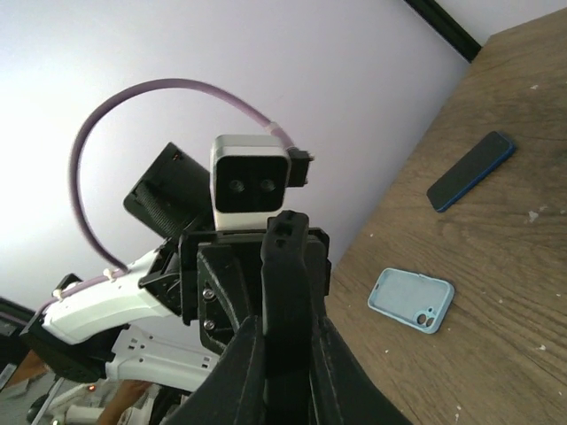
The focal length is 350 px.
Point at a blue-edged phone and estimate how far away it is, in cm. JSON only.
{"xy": [494, 148], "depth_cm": 52.7}
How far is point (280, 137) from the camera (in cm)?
20.8
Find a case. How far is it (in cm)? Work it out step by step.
Pixel: (414, 298)
Edges: (400, 322), (420, 275)
Size in the image = sqrt((420 - 400)^2 + (322 - 275)^2) = 51 px
Actual size: about 7.8 cm
Depth = focal length * actual size / size in the image = 350 * 7.8 / 51 = 53.5 cm
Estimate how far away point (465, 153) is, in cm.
59.8
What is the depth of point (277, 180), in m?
0.204
